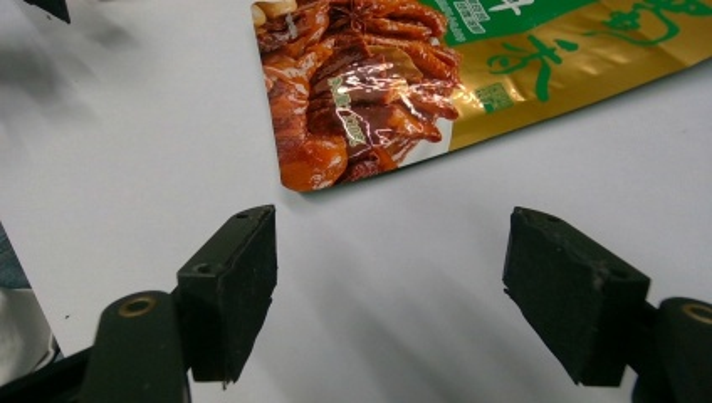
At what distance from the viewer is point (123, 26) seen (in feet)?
0.922

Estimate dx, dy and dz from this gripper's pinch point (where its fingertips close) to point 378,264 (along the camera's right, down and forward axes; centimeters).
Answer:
(0.0, 1.5, 2.3)

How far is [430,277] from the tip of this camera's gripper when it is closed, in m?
0.030

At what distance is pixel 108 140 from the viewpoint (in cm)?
20.7

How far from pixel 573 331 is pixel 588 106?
122 millimetres

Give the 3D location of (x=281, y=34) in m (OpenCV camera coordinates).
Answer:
(-0.043, -0.100, 0.216)

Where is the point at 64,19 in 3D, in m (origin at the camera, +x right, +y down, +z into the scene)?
(-0.187, -0.118, 0.233)

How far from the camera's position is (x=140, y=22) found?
0.913ft

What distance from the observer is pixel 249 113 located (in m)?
0.195

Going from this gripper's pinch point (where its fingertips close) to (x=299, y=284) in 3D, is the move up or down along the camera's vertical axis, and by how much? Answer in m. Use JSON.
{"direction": "down", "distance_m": 0.022}

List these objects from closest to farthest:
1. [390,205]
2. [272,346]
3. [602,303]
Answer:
[602,303], [272,346], [390,205]

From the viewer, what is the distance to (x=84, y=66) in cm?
25.8

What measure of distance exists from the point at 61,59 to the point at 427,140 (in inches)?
11.24

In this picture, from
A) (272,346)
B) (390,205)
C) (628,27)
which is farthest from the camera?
(628,27)

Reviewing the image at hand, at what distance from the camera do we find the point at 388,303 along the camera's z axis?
4.99 inches

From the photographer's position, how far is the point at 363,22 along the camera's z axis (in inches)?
7.79

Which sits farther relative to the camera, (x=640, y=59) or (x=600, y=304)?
(x=640, y=59)

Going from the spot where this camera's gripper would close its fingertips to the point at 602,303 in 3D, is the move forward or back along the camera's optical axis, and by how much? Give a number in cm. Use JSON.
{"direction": "back", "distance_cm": 4.8}

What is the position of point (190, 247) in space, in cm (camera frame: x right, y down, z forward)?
(-7.0, 1.9, 15.5)

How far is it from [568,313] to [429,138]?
3.84 inches

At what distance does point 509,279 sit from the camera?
0.318 ft

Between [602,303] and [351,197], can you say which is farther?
[351,197]

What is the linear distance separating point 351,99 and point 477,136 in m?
0.060

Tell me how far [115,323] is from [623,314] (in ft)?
0.290

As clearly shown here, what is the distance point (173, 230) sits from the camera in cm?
16.2
